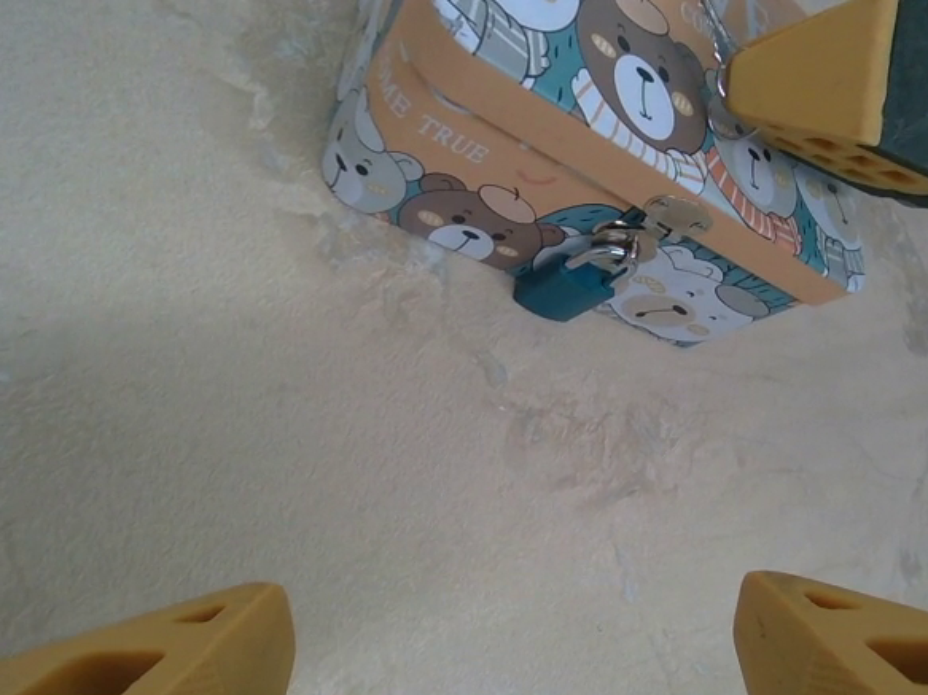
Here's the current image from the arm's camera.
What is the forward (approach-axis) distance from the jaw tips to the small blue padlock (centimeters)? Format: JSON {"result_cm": 12.8}
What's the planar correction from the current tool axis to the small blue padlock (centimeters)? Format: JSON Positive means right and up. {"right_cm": 1.8, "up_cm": 1.0}
